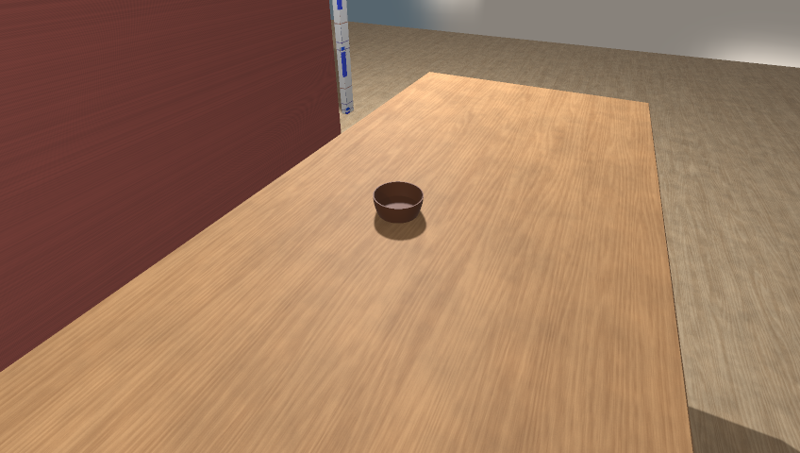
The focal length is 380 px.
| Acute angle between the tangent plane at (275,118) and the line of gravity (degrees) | 0° |
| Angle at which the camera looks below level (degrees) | 38° |
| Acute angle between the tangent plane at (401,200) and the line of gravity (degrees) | 88° |
